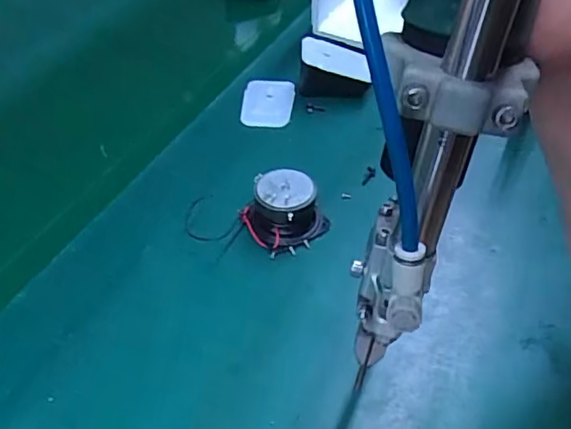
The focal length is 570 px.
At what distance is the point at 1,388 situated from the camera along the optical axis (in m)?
0.331

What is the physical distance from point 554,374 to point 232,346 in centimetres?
19.5

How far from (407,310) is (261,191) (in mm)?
259

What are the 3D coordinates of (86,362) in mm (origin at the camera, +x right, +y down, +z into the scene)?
(-120, 90, 346)

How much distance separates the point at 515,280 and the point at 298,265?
5.85 inches

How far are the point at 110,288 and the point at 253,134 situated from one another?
0.638 ft

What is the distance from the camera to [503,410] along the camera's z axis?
33.4cm

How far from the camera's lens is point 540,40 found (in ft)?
0.541

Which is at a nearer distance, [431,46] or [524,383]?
[431,46]

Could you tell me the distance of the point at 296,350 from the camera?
358 mm

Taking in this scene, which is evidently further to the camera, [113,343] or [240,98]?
[240,98]

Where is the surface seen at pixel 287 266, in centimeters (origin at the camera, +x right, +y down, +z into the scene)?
(0.1, 3.6, 40.1)

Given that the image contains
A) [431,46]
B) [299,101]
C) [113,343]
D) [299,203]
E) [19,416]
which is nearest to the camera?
[431,46]

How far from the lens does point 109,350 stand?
353 mm

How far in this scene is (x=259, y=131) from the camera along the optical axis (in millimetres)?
508

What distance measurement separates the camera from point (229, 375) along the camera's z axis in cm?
34.4

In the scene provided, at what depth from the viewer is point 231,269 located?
15.74 inches

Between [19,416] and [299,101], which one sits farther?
[299,101]

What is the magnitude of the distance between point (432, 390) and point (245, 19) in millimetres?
589

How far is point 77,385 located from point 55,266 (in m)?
0.093

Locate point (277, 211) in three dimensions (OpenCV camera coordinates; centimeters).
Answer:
(-0.5, -0.2, 39.5)

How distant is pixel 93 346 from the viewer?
13.90 inches

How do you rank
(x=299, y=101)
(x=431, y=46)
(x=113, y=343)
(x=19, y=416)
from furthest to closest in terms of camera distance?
(x=299, y=101)
(x=113, y=343)
(x=19, y=416)
(x=431, y=46)
